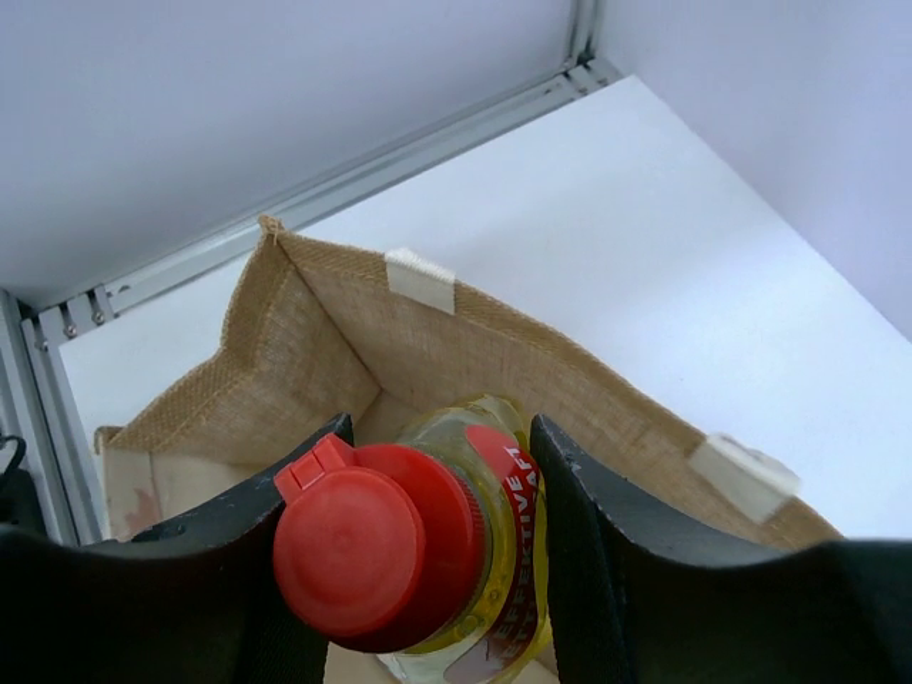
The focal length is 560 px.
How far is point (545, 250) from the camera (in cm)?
57.2
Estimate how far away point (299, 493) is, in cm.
8.7
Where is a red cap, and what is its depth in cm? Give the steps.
Position in the image: (378, 547)
Endpoints: (377, 652), (382, 445)
Apparent size = √((382 - 377)² + (652 - 445)²) = 207 px
True size ≈ 2.8 cm
Depth = focal length · true size / apparent size = 560 · 2.8 / 207 = 7.6 cm
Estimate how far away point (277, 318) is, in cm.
29.7
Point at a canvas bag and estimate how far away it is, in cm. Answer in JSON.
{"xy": [372, 335], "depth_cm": 36.2}
